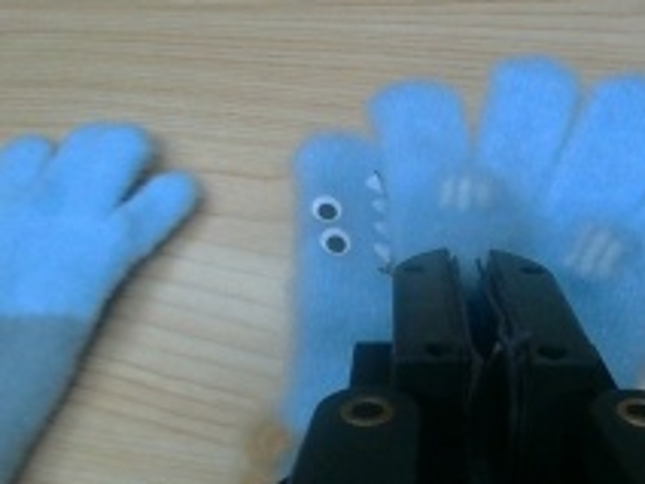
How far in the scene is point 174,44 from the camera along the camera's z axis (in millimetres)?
251

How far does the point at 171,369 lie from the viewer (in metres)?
0.184

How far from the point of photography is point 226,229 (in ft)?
0.671

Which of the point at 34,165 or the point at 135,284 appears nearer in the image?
the point at 135,284

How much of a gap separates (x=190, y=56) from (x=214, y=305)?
10.2 cm

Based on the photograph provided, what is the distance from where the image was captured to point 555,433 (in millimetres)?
76

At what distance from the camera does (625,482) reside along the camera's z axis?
0.060m

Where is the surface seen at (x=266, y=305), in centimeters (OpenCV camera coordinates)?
(-1.5, 1.8, 18.8)

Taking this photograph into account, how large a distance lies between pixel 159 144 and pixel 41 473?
0.107 metres

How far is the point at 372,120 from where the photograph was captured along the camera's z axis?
0.213 metres

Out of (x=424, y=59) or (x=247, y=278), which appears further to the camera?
(x=424, y=59)

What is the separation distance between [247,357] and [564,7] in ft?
0.528

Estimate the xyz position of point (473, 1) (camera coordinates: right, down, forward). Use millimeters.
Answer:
(54, -86, 237)

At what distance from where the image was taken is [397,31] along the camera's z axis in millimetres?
235

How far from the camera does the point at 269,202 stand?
207mm

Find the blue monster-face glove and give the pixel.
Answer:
(546, 175)

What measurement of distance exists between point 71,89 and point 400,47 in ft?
0.384

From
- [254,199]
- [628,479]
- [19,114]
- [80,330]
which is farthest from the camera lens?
[19,114]
